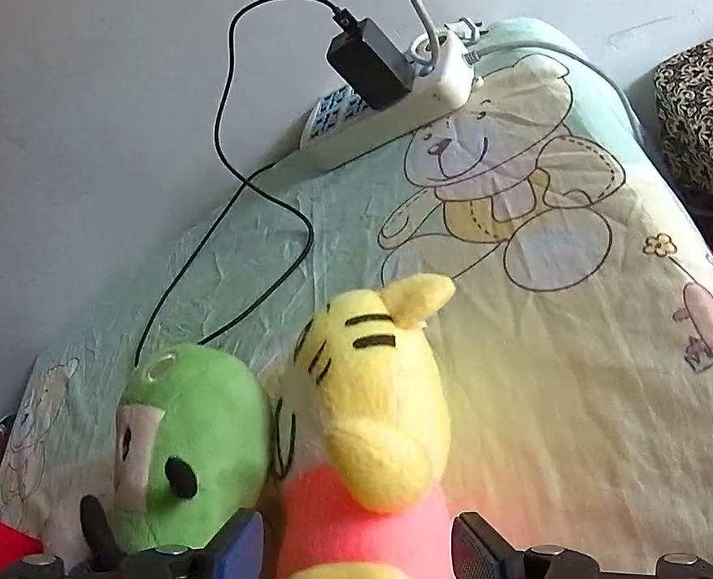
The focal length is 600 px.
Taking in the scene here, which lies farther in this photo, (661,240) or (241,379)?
(661,240)

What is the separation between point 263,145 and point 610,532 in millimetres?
520

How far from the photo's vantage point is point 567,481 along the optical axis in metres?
0.239

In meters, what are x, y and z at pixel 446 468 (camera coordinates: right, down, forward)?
(0.044, 0.086, 0.282)

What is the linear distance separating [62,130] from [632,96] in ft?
1.995

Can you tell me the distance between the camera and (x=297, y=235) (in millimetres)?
514

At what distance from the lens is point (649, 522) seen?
205 millimetres

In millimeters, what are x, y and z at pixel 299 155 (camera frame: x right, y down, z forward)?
(-57, -137, 609)

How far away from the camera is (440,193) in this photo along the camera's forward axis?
425 mm

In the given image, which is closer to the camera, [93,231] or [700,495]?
[700,495]

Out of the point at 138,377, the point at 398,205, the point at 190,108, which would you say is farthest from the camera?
the point at 190,108

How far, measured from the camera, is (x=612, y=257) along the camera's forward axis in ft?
0.977

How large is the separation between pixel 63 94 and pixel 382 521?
22.19 inches

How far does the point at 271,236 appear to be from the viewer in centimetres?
54.1

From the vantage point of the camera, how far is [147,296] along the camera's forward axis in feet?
2.120

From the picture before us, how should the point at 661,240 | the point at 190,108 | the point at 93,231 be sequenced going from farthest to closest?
the point at 93,231 > the point at 190,108 > the point at 661,240

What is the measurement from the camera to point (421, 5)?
48.9cm

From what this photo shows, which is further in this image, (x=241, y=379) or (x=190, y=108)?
(x=190, y=108)

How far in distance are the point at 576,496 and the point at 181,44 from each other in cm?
52.1

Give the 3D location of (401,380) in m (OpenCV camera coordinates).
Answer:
(0.016, 0.032, 0.216)

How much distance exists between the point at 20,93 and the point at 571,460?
617 millimetres

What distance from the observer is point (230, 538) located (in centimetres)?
10.7

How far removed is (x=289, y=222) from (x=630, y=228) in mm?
311
